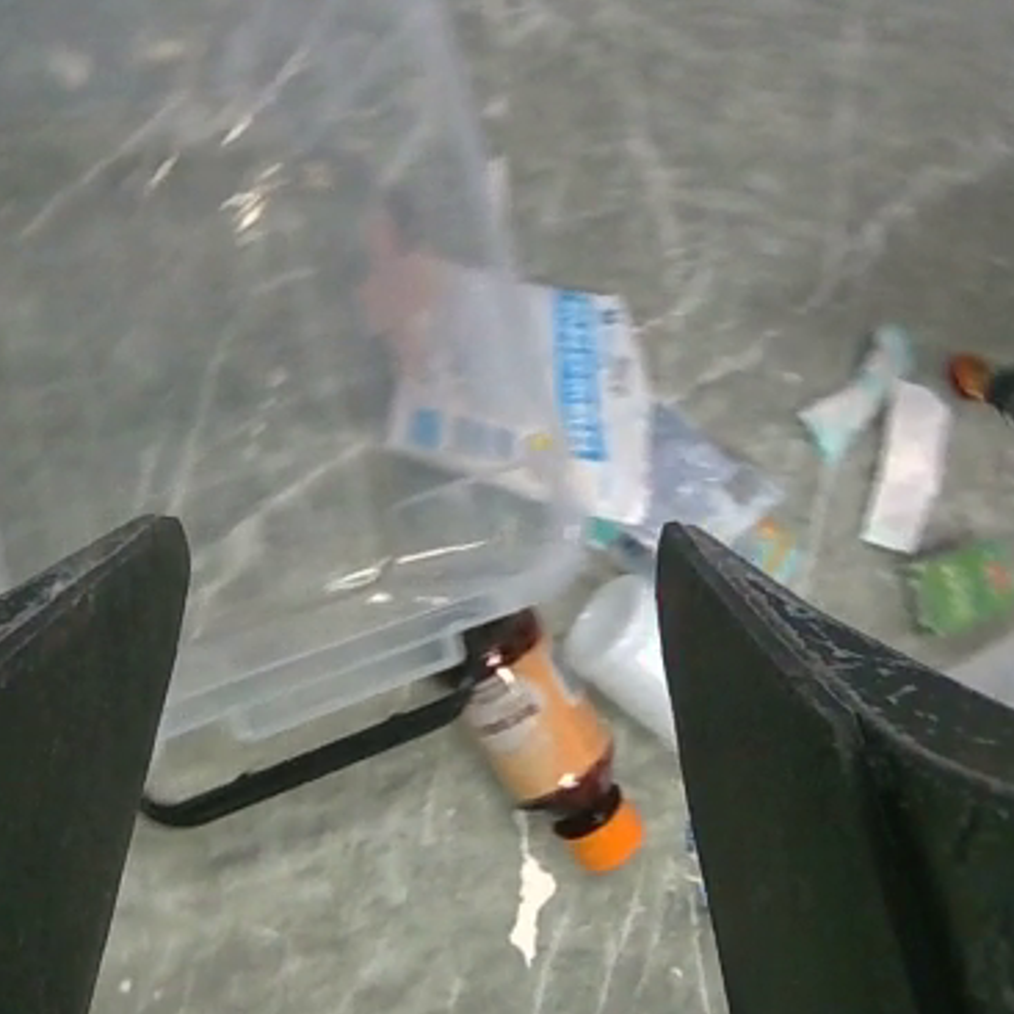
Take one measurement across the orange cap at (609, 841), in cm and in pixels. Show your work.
Actual span ≈ 2.5 cm
Opposite edges: (582, 861), (638, 822)
Span in the image = √((638 - 582)² + (861 - 822)²) = 68 px
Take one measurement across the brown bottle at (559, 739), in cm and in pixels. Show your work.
Actual span ≈ 4.0 cm
Opposite edges: (501, 776), (597, 717)
Span in the image = √((597 - 501)² + (776 - 717)²) = 113 px
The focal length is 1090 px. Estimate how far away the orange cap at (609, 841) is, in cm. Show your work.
Depth = focal length · actual span / span in the image = 1090 · 2.5 / 68 = 40.1 cm
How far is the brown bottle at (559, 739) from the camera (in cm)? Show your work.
Depth = focal length · actual span / span in the image = 1090 · 4.0 / 113 = 38.6 cm
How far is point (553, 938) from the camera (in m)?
0.41
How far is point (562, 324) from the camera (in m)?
0.45
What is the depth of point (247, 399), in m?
0.40
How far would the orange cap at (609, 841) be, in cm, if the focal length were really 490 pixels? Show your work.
Depth = focal length · actual span / span in the image = 490 · 2.5 / 68 = 18.0 cm
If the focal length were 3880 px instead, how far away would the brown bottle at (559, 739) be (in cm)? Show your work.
Depth = focal length · actual span / span in the image = 3880 · 4.0 / 113 = 137.3 cm
